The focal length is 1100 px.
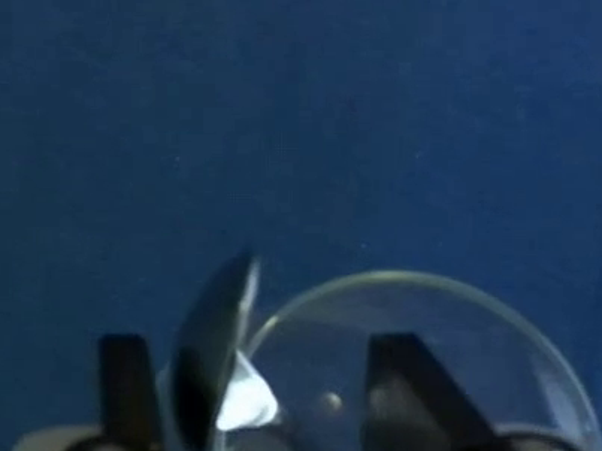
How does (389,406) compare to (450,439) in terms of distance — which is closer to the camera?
(450,439)

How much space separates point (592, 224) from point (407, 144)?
59 millimetres

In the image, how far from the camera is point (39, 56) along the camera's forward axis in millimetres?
307

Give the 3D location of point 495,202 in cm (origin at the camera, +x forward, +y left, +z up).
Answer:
(34.0, -5.5, 0.6)

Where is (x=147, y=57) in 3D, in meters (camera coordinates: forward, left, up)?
(0.318, 0.045, 0.049)

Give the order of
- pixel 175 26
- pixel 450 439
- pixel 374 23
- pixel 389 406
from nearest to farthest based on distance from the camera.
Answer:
pixel 450 439 < pixel 389 406 < pixel 175 26 < pixel 374 23

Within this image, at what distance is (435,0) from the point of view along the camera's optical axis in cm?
35.6

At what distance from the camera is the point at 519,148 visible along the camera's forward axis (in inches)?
13.71

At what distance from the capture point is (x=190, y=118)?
0.317 m

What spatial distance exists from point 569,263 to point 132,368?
0.215 metres

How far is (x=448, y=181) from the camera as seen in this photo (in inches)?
13.30

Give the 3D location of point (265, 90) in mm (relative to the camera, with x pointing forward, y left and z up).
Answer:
(328, 11, 40)

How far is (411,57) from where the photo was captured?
34.7 cm

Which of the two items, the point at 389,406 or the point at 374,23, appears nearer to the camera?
the point at 389,406

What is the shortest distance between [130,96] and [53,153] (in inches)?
1.15

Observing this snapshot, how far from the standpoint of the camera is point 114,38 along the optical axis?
1.040ft

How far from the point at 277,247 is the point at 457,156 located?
64 millimetres

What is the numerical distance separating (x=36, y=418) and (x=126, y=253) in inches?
2.06

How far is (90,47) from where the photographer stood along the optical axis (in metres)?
0.313

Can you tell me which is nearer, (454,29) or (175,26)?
(175,26)

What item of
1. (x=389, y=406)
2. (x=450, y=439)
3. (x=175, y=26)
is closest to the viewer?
(x=450, y=439)

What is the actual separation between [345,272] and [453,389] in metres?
0.166

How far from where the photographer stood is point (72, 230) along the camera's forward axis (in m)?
0.295
